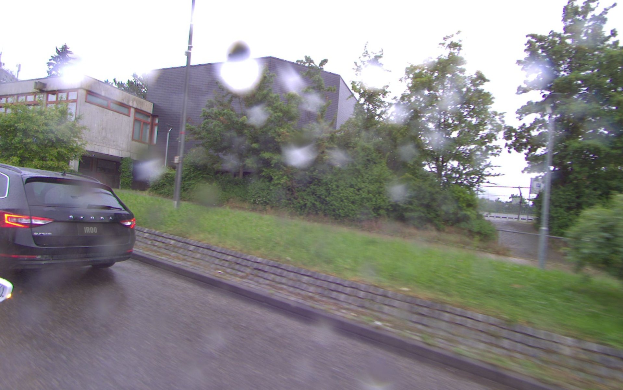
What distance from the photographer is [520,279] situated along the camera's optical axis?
5.00 meters

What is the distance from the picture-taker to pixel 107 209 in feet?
13.7

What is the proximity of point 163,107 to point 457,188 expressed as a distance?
23.9 meters

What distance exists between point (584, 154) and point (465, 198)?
177 inches

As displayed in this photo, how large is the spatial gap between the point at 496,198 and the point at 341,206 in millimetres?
39283

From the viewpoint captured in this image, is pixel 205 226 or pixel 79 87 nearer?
pixel 205 226

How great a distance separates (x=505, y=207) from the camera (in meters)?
45.1

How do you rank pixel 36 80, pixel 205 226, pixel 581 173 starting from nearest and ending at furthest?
pixel 205 226 → pixel 581 173 → pixel 36 80

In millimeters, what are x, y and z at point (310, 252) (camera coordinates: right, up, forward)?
(-43, -869, 5990)

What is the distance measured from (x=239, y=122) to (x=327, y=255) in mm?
11519

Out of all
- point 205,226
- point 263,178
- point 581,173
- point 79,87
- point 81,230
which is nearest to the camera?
point 81,230

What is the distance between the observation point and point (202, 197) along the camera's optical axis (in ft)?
54.7

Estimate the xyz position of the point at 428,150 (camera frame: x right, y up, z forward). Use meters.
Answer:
(5.80, 2.57, 16.11)

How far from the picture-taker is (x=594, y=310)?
4.15 metres

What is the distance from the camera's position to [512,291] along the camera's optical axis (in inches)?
179

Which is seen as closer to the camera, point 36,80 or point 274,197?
point 274,197

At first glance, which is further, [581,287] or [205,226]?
[205,226]

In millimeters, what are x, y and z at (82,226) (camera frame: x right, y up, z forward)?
(-2868, -275, 3983)

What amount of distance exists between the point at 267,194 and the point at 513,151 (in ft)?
42.7

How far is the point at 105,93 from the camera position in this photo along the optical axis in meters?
23.4

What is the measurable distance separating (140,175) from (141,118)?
257 inches

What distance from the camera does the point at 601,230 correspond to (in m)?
4.41

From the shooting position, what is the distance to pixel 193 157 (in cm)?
1605
